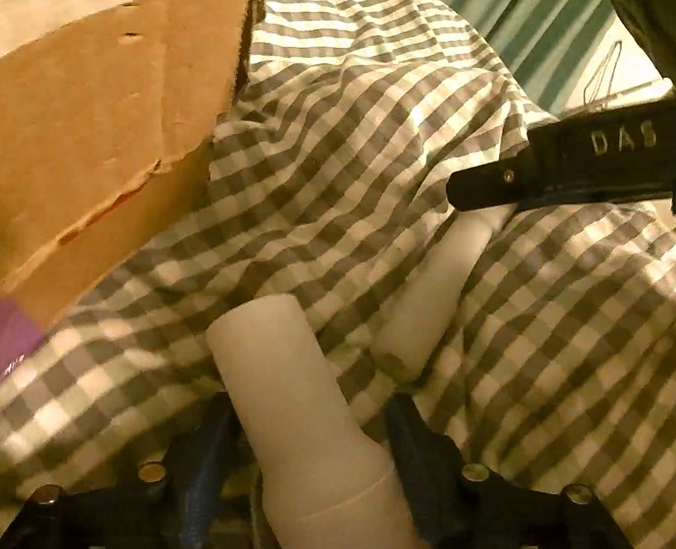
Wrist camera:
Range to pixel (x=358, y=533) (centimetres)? 7.5 centimetres
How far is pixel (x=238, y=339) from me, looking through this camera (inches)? 3.9 inches
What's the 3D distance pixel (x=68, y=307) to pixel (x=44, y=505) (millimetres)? 77 millimetres
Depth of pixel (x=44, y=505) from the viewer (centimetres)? 5.1 centimetres
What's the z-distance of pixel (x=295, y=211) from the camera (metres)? 0.181 metres
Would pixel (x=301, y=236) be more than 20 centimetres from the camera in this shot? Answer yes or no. no
